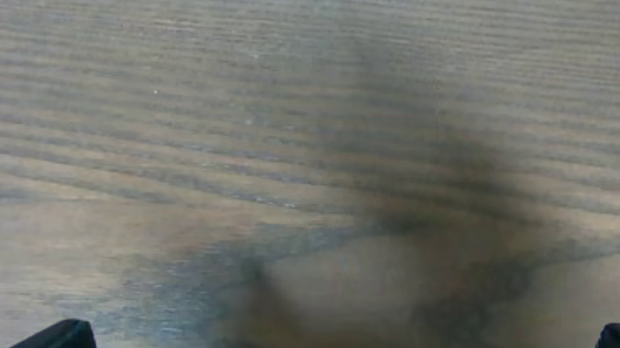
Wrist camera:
In this image, the depth of the surface at column 126, row 312 is roughly 0.18m.
The estimated depth of the surface at column 32, row 108 from the camera is 0.21m.
Between the surface at column 5, row 232 and the surface at column 469, row 7, the nearer to the camera turns out to be the surface at column 5, row 232.
The distance between the lens and the surface at column 521, row 101 is 0.21m.
The camera sees the surface at column 206, row 9 at a depth of 0.23m.
The surface at column 264, row 111 has a depth from the camera of 0.21m.
The distance of the surface at column 264, row 111 from the surface at column 5, row 232 is about 0.10m.
